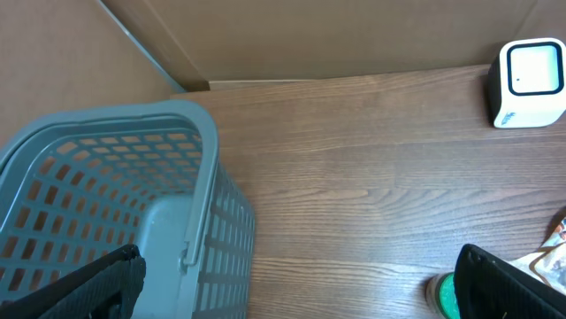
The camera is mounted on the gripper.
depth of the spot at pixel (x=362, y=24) 52.4cm, roughly.
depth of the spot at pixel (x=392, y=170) 51.6cm, roughly.
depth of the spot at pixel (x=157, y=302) 51.8cm, roughly.
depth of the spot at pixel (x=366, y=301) 44.3cm, roughly.
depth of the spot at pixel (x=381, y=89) 58.8cm, roughly.
